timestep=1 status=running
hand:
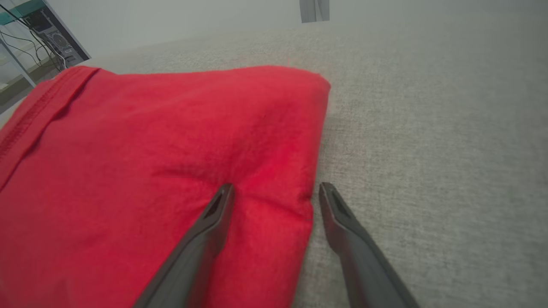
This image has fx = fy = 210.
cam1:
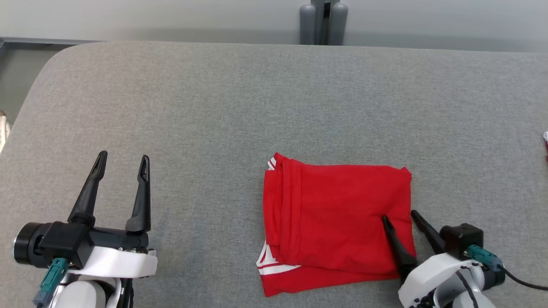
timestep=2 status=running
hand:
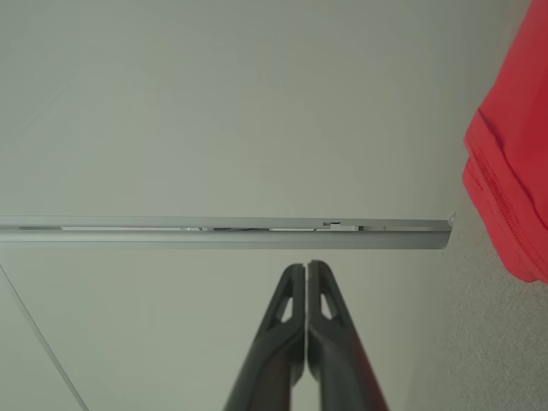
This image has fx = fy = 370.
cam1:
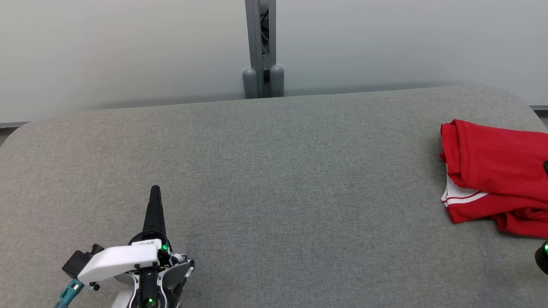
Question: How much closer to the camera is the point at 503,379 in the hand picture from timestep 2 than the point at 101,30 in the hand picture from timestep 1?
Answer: 548 mm

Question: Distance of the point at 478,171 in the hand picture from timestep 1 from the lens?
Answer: 97 mm

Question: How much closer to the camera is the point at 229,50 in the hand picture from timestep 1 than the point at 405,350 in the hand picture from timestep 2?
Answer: 661 mm

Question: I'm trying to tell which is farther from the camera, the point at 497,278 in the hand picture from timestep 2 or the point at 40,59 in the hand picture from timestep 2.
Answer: the point at 40,59 in the hand picture from timestep 2

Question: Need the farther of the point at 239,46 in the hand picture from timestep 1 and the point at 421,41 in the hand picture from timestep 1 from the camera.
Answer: the point at 239,46 in the hand picture from timestep 1

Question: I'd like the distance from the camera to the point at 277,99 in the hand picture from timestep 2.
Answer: 640 mm

